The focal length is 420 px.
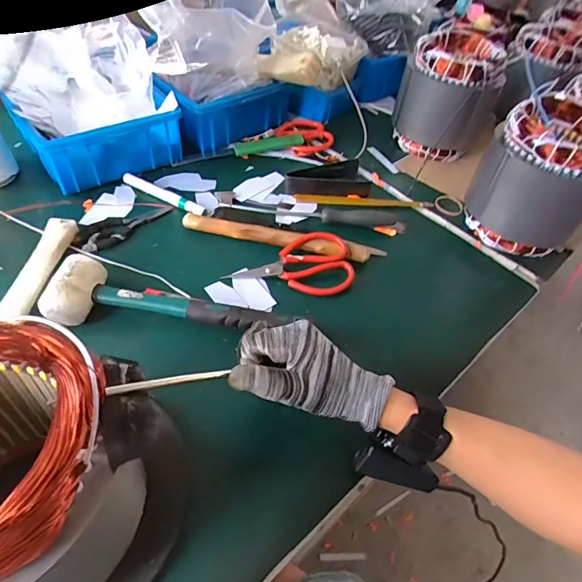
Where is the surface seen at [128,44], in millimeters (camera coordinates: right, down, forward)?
(-241, -365, 622)

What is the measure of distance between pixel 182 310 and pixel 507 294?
42.7 centimetres

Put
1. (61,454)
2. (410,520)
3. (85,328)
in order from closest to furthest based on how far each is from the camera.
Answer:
(61,454), (85,328), (410,520)

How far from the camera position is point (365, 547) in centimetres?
99.1

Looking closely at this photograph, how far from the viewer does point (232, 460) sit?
0.403 metres

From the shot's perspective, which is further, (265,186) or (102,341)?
(265,186)

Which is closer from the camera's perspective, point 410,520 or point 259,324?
point 259,324

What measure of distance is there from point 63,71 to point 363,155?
496mm

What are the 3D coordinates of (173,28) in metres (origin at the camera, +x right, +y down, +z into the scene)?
(-0.159, -0.355, 0.568)

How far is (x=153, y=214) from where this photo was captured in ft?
1.922

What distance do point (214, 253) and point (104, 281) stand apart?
142 mm

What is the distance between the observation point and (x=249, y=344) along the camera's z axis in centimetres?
34.3

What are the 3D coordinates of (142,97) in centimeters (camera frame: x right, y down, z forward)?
(-22.7, -29.5, 64.2)

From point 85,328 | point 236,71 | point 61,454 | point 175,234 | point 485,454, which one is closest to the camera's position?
point 61,454

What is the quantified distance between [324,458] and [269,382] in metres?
0.123

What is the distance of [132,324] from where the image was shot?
47.2 cm

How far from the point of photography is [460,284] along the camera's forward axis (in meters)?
0.604

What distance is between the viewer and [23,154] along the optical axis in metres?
0.658

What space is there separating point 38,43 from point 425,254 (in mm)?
654

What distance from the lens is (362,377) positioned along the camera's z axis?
1.185 ft

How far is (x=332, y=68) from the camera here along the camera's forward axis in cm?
72.1

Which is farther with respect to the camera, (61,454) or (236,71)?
(236,71)

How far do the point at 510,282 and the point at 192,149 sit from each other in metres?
0.520
